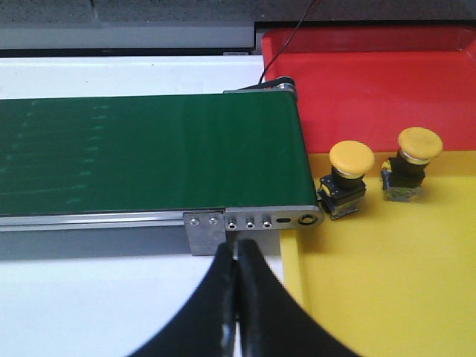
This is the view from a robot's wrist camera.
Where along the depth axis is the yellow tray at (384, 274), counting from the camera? 32.5 centimetres
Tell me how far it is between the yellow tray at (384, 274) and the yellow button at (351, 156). 10.9 centimetres
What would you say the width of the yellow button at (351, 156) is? 3.7 centimetres
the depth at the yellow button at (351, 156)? 31.7 centimetres
